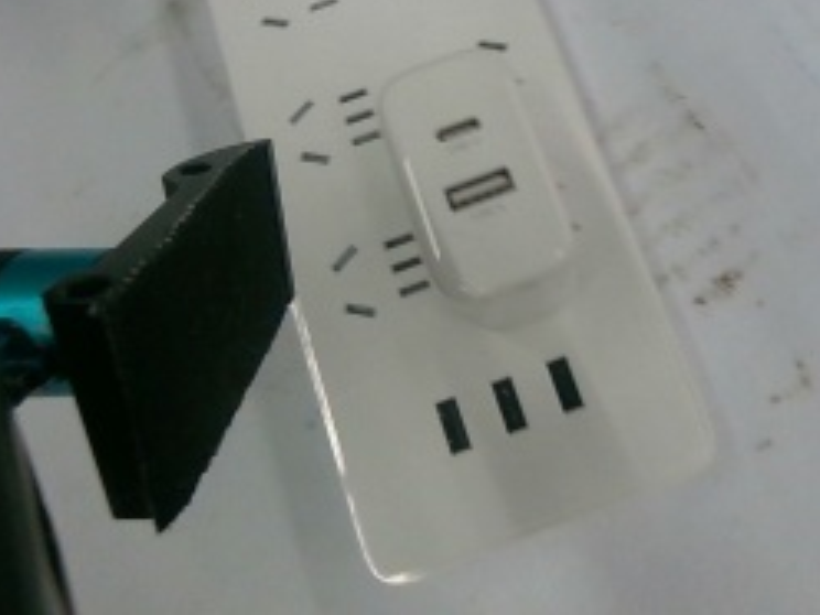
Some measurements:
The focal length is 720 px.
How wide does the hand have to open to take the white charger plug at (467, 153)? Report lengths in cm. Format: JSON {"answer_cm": 2.5}
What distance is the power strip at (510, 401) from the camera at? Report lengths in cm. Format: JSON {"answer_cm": 17.0}
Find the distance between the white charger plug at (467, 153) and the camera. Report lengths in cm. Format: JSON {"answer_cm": 13.3}
